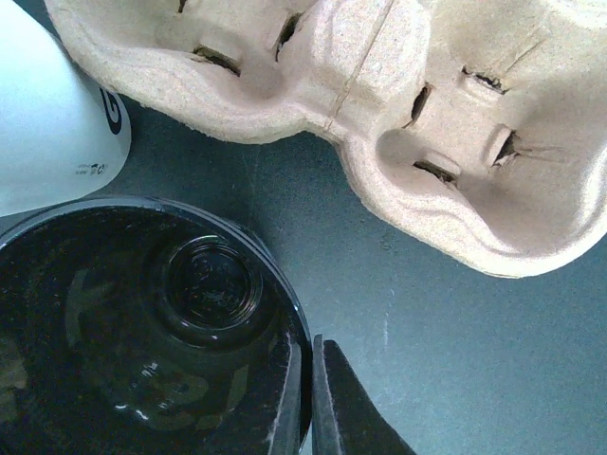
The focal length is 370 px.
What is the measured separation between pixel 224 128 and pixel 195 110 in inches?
0.43

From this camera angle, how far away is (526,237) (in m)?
0.139

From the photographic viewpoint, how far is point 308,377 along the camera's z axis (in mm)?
87

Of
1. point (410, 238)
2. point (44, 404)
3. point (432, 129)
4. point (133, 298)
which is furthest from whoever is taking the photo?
point (410, 238)

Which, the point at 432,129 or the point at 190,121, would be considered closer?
the point at 190,121

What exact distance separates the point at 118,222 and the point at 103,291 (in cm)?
3.2

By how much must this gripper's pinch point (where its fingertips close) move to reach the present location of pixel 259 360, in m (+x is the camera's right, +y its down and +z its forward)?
(-0.018, 0.018, 0.049)

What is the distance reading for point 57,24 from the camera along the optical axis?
0.117 m

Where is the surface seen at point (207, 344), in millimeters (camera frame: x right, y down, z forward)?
(-41, 48, 156)

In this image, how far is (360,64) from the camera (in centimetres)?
12.0

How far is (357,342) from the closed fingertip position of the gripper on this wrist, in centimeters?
10.4

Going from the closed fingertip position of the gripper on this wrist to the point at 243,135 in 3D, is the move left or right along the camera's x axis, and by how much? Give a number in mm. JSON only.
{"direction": "left", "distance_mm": 21}

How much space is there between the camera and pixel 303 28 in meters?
0.132

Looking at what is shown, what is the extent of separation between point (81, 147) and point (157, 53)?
1.64 inches

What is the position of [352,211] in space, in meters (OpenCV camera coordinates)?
(0.024, -0.009, 0.185)

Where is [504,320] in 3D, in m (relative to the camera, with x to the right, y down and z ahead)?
(0.105, 0.048, 0.194)

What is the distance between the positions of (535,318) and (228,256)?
0.533 feet

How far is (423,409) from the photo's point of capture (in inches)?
7.82

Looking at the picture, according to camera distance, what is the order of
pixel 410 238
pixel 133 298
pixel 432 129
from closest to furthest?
1. pixel 133 298
2. pixel 432 129
3. pixel 410 238

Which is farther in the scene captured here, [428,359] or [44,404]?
[428,359]

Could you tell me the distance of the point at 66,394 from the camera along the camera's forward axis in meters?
0.112

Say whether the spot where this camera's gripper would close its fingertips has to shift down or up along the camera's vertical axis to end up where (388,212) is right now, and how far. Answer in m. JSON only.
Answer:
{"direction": "up", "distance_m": 0.039}

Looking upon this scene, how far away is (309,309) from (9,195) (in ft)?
0.432

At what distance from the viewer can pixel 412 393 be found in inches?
7.77

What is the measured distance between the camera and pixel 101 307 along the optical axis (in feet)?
0.428

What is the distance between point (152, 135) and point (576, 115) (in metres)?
0.184

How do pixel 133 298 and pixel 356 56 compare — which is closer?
pixel 356 56
